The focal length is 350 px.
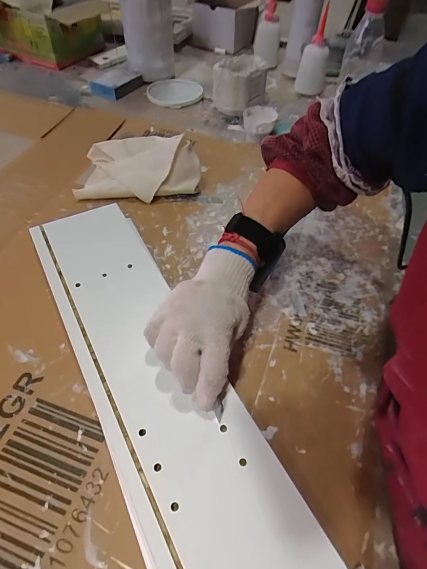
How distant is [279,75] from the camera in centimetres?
90.0

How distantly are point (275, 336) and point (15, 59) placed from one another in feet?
3.011

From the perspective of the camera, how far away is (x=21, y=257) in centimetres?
47.3

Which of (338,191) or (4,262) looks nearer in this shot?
(338,191)

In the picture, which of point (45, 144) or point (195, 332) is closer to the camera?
point (195, 332)

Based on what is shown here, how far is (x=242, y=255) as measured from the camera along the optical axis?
356 mm

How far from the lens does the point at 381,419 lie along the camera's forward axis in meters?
0.325

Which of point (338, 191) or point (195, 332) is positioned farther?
point (338, 191)

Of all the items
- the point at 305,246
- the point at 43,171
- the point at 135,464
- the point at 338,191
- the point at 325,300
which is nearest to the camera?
the point at 135,464

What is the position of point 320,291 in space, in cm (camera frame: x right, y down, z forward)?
(13.5, 0.8, 44.9)

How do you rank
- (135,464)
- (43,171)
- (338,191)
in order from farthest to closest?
(43,171), (338,191), (135,464)

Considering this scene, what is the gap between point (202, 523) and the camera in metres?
0.271

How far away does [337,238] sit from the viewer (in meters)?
0.510

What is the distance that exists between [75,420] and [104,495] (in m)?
0.074

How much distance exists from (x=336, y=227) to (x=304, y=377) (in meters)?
0.254

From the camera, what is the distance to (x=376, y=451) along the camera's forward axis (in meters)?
0.330

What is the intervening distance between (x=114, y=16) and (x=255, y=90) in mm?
529

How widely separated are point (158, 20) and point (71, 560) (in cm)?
92.0

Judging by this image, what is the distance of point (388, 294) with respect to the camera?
1.478 ft

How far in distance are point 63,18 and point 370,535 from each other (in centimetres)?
101.9

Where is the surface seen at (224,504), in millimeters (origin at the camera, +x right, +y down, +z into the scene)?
(9, 174, 280)

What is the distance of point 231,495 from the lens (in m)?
0.284

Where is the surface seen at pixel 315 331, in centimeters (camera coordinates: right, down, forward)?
(11.9, 5.4, 41.2)
